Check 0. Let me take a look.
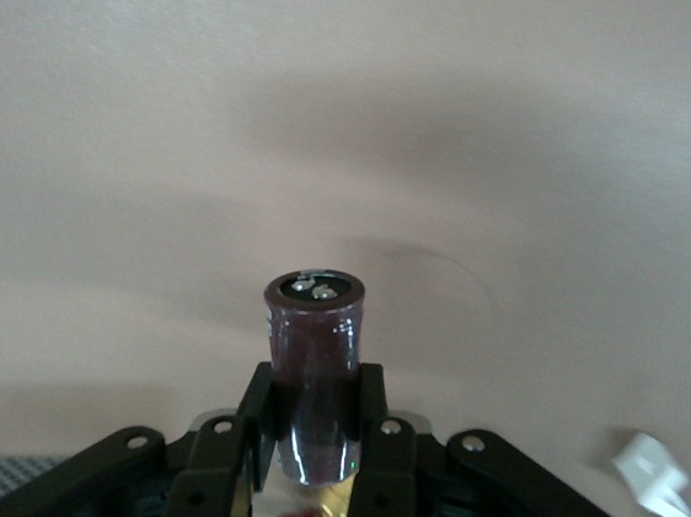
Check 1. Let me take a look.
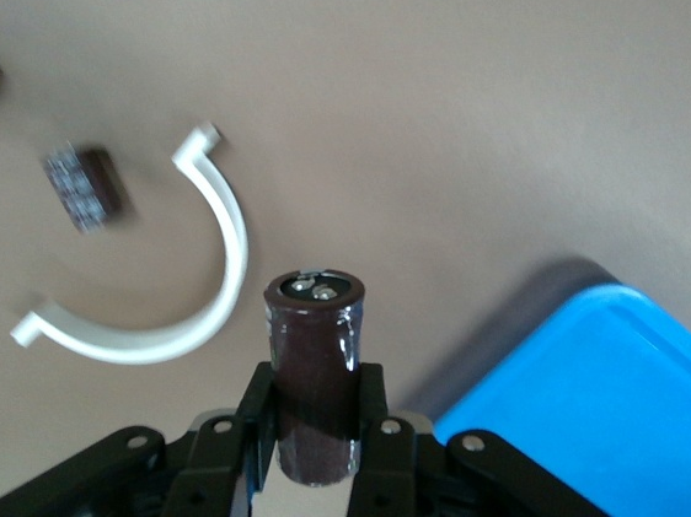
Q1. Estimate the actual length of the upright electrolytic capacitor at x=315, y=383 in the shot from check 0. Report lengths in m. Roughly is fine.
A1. Roughly 0.07 m at its longest.

